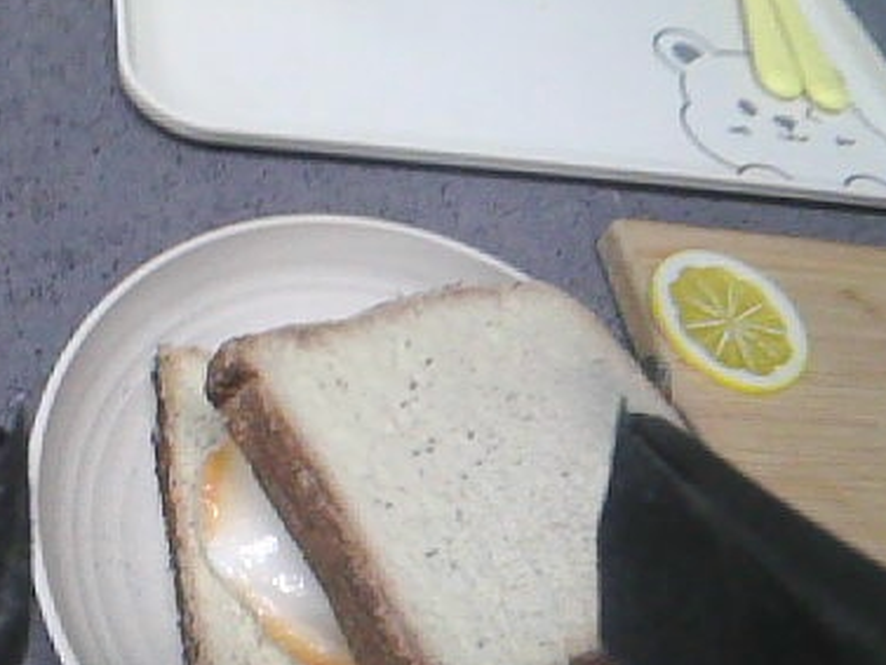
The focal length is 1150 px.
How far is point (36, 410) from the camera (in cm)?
32.2
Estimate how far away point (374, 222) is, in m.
0.371
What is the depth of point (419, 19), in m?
0.497
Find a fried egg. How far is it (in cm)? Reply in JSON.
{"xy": [254, 558], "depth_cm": 28.7}
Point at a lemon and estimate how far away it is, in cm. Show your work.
Pixel: (729, 323)
Edge pixels: (654, 276), (805, 366)
Span in the image = sqrt((805 - 654)**2 + (366 - 276)**2) = 176 px
Physical span ~ 6.0 cm
Depth = focal length * physical span / span in the image = 1150 * 6.0 / 176 = 39.2 cm
